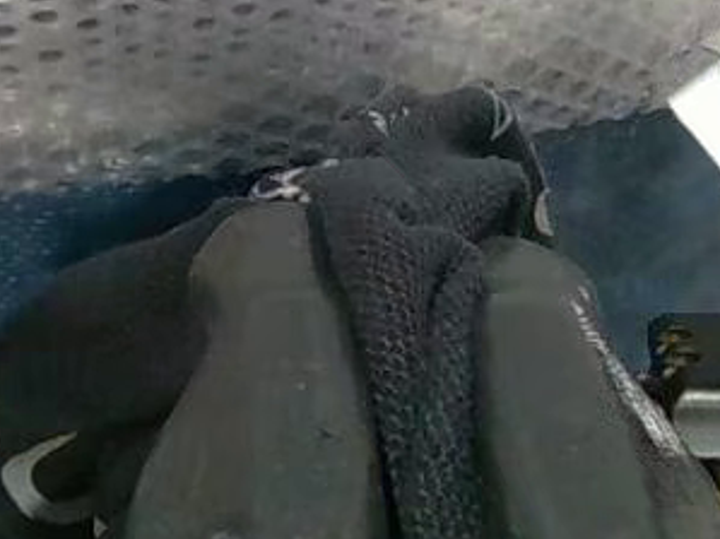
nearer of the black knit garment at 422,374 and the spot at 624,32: black knit garment at 422,374
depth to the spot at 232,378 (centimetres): 6.6
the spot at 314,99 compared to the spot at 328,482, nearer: spot at 328,482
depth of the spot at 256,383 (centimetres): 6.5
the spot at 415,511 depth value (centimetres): 6.5
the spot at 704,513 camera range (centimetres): 6.5
